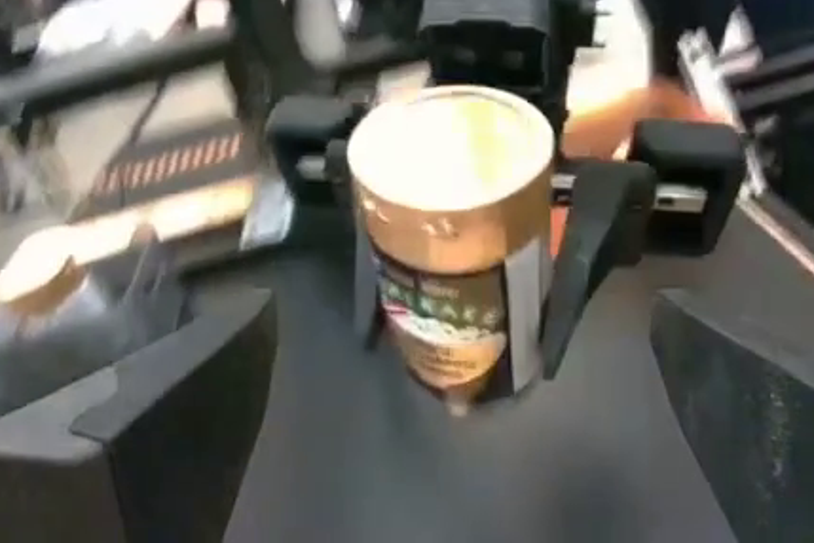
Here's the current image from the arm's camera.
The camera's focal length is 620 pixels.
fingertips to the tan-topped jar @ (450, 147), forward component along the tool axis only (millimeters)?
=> 65
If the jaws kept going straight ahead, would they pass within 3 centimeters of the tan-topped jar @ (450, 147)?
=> yes
